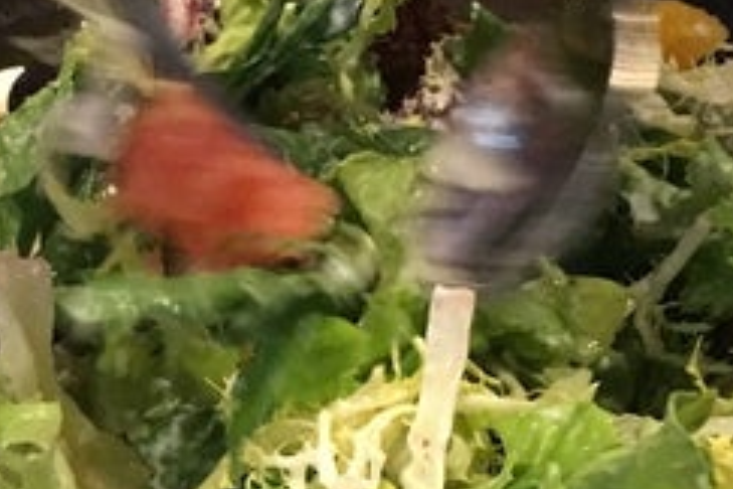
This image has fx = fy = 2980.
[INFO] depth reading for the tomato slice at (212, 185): 0.71 m
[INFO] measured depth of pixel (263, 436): 0.70 m
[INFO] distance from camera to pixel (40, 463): 0.68 m
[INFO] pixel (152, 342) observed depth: 0.71 m
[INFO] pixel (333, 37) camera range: 0.78 m
